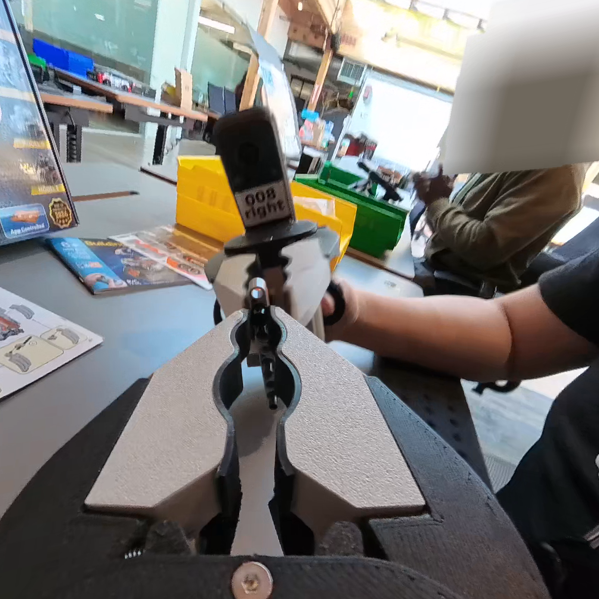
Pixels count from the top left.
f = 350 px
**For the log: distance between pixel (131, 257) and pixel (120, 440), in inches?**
15.9 in

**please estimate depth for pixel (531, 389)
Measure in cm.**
232.2 cm

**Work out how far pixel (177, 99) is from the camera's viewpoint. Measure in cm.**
295.0 cm

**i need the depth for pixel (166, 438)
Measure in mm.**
72 mm

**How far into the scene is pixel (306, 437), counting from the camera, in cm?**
7.5 cm

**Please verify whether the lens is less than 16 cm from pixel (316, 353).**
yes

